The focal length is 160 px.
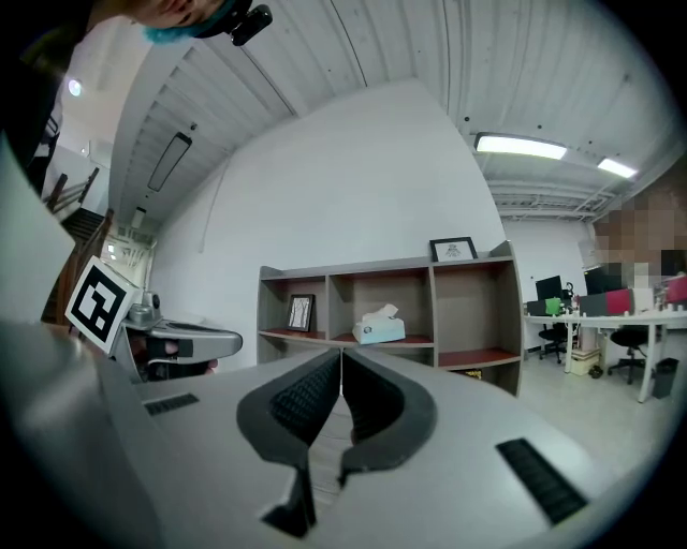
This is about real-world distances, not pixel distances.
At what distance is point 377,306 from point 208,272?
121.3 centimetres

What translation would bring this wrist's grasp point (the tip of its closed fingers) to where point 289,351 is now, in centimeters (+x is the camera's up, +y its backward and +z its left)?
(-29.8, -53.4, 23.8)

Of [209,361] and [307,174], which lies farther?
[307,174]

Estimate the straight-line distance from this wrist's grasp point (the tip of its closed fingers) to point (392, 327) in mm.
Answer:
359

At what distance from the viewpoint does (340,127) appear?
0.840 m

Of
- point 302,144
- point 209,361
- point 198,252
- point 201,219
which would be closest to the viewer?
point 209,361

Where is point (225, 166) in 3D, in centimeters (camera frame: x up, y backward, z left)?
(113.9, -134.4, 130.6)

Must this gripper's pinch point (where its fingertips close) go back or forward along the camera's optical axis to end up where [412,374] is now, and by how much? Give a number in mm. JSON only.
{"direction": "back", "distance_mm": 37}

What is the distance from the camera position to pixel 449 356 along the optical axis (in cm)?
40.7

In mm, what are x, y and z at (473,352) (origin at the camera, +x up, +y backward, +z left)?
(-256, -395, -402)

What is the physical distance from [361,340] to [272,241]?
67.2 cm

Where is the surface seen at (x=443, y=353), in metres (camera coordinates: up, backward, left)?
(-0.267, -0.441, -0.317)

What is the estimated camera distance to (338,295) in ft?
1.875

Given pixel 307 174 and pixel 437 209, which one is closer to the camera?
pixel 437 209

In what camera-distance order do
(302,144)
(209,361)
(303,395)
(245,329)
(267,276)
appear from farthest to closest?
(302,144)
(245,329)
(267,276)
(209,361)
(303,395)

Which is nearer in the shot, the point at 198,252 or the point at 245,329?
the point at 245,329

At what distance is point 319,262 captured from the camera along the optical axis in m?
0.677

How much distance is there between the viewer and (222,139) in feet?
4.105

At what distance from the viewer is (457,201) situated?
1.739 feet

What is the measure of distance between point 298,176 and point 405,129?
0.653 meters

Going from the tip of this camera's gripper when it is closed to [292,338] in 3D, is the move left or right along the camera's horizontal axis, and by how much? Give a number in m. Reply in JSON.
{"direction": "left", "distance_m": 0.170}

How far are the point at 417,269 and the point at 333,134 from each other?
988 mm

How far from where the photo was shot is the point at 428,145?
0.614m

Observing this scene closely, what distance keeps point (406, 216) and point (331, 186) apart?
0.401 meters

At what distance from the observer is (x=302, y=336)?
1.681 ft

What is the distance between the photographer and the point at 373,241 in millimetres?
615

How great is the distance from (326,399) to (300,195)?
0.895m
